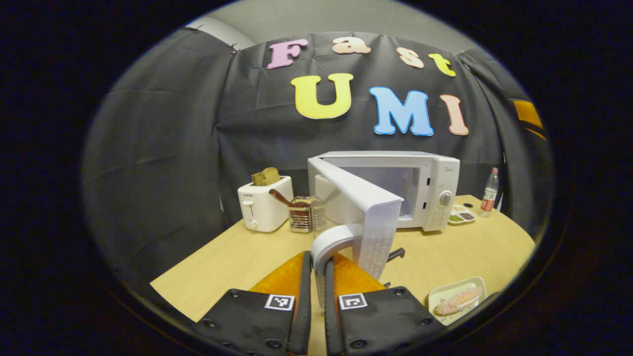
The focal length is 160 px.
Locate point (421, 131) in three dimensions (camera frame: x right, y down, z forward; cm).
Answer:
(56.7, -29.9, 68.7)

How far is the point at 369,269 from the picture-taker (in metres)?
0.11

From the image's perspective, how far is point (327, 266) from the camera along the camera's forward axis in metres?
0.11

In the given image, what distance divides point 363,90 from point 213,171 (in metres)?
1.00

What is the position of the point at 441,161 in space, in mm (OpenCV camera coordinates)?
(342, -57, 331)

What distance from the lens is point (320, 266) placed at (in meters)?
0.12

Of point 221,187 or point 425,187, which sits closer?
point 425,187

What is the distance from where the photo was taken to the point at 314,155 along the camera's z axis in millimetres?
813

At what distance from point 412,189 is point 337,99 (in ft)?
2.09

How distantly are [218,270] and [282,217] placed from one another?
0.32 metres

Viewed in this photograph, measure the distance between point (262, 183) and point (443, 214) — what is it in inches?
24.55

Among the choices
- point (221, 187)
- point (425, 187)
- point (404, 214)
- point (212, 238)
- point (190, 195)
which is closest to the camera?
point (425, 187)

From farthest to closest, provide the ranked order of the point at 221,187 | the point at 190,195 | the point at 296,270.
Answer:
the point at 221,187
the point at 190,195
the point at 296,270

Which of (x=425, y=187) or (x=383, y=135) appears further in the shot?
(x=383, y=135)

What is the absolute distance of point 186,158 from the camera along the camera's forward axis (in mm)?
610

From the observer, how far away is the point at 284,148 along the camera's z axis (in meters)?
0.82

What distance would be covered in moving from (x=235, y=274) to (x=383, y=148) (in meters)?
0.85

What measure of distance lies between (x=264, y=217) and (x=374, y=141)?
0.65 meters

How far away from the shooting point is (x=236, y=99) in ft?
2.55

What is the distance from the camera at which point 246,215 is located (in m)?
0.50

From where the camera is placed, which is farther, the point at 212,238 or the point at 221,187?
the point at 221,187

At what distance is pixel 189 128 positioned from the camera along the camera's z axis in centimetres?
59.9

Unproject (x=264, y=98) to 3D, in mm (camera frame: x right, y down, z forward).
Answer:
(-304, -546, 777)
